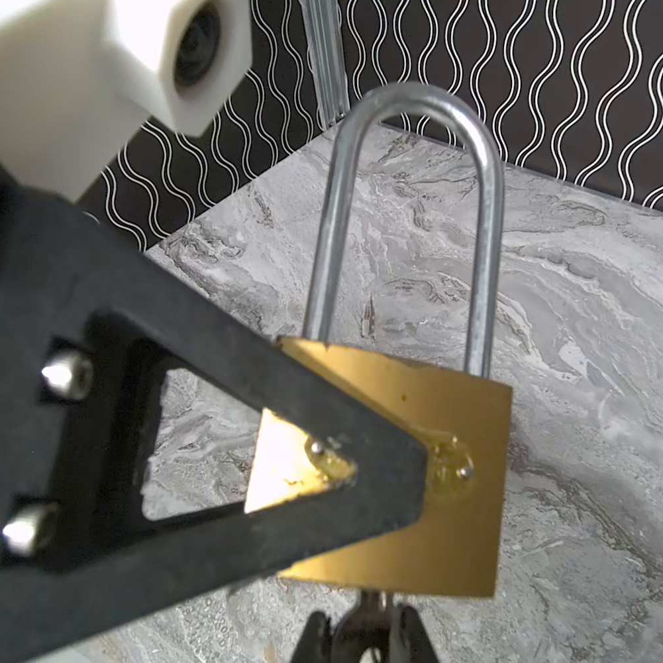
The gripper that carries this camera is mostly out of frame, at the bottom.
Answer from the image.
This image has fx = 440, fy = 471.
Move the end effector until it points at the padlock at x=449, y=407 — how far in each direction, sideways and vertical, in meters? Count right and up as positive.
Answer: [0.020, 0.039]
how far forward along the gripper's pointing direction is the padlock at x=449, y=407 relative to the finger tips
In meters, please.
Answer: 0.022
